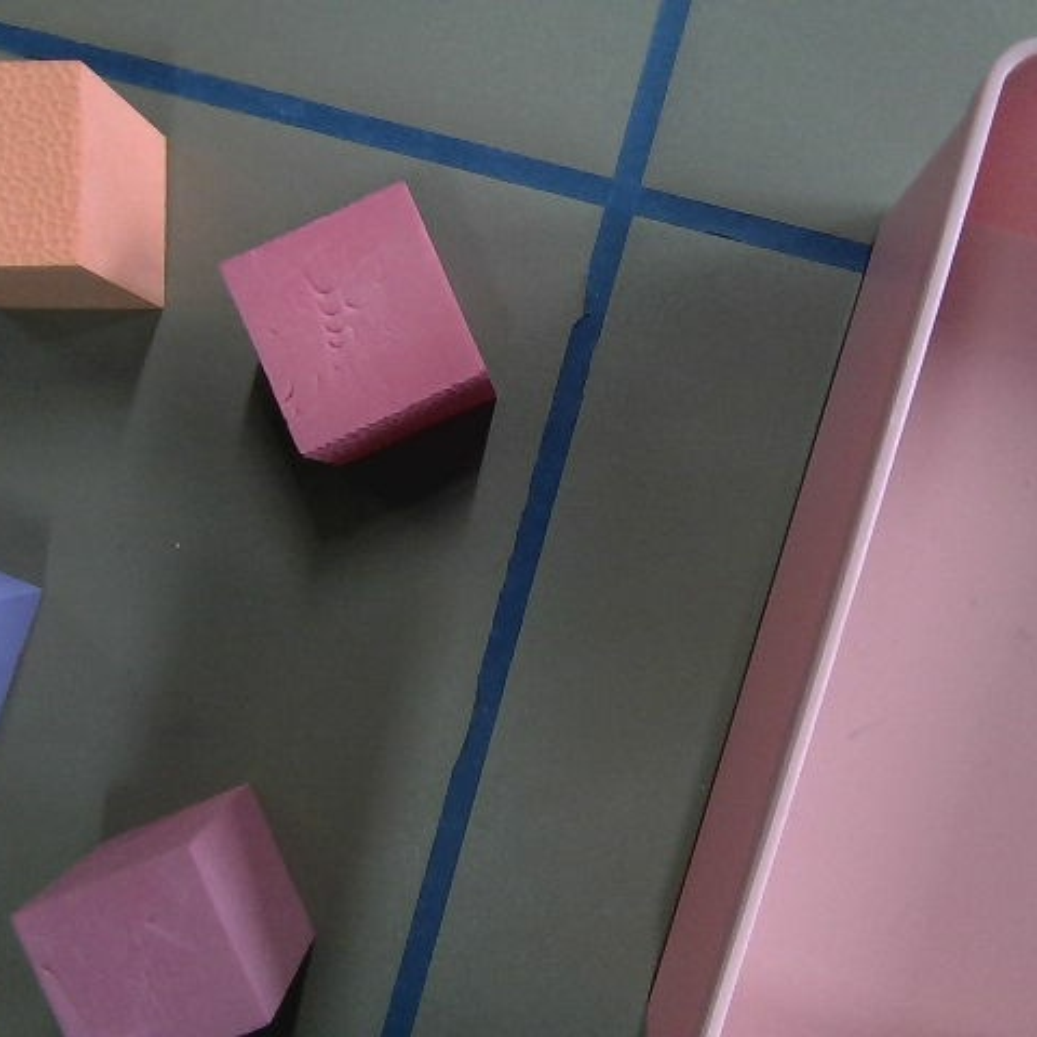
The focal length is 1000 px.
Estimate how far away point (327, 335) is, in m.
0.292
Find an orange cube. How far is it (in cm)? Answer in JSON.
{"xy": [22, 178], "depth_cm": 29.2}
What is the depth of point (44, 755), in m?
0.355
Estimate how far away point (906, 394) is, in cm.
24.2
